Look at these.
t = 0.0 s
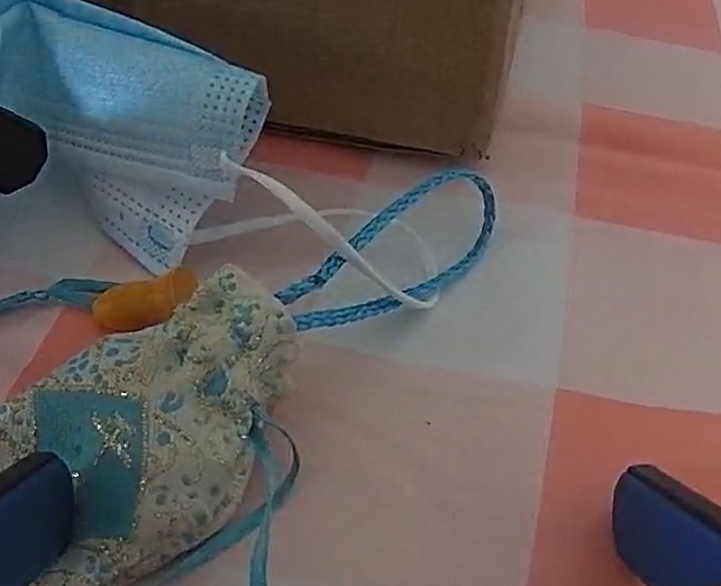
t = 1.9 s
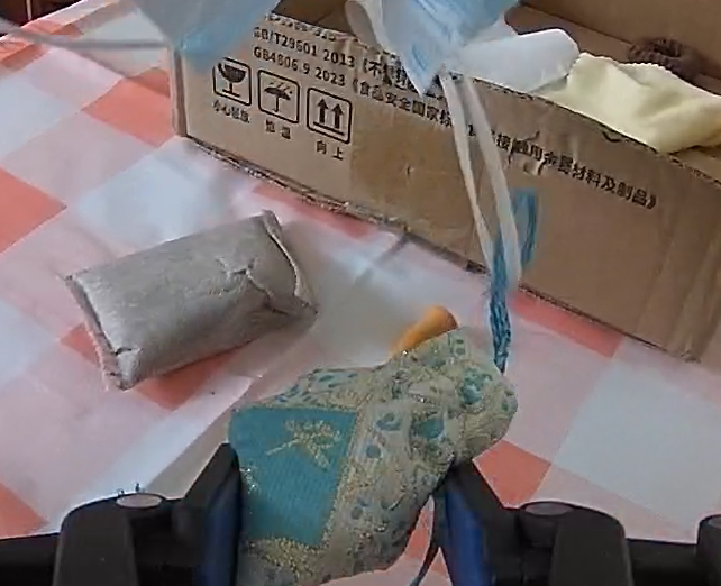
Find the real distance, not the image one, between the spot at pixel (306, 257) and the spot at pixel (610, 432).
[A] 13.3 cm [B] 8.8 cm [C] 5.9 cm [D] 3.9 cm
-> A
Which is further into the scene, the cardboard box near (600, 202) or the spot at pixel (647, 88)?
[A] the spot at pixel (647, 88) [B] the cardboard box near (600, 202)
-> A
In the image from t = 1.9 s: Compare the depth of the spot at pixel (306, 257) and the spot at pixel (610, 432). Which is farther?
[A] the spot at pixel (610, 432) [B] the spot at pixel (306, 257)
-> B
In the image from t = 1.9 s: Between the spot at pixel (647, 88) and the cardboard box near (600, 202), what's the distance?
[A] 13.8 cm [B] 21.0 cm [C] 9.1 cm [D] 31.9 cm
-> A
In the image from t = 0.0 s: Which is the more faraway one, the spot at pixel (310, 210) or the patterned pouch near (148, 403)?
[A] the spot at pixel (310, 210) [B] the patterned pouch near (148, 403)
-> A
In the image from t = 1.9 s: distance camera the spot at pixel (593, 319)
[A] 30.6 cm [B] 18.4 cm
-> A
